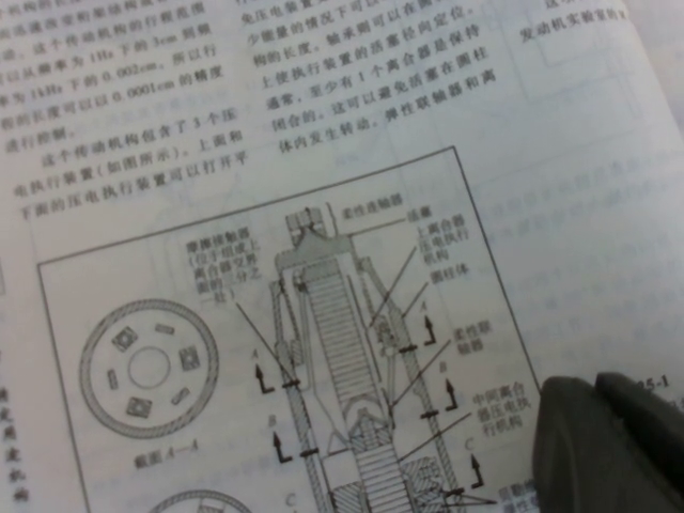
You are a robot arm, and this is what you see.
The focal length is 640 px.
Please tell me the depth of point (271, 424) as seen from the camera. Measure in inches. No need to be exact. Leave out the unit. 5
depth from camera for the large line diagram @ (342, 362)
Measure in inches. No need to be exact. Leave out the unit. 5
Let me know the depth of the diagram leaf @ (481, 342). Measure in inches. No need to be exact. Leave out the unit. 5
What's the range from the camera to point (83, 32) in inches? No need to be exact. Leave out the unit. 6
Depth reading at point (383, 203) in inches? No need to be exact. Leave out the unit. 5
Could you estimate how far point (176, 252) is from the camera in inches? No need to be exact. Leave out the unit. 5
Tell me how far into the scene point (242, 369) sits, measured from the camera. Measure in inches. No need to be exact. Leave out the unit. 5
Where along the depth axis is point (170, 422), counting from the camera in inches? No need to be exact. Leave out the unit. 5
